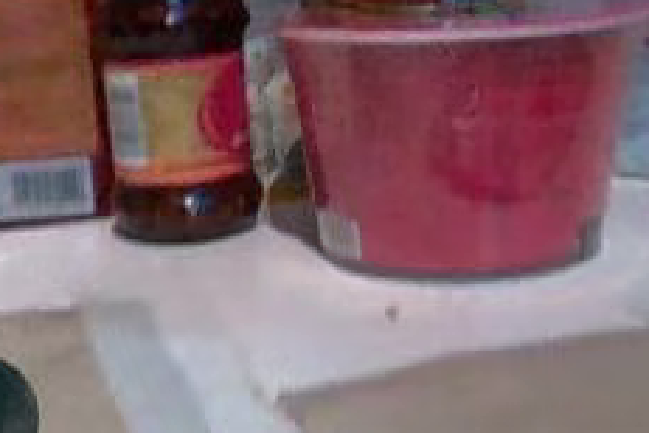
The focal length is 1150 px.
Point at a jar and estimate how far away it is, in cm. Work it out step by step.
Location: (172, 15)
Endpoints: (105, 99), (245, 88)
Span in the image = sqrt((245 - 105)^2 + (99 - 88)^2) = 140 px
Actual span ≈ 5.3 cm
Distance = focal length * actual span / span in the image = 1150 * 5.3 / 140 = 43.5 cm
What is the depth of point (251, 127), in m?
0.452
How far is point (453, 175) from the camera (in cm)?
36.2
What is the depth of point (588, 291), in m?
0.365
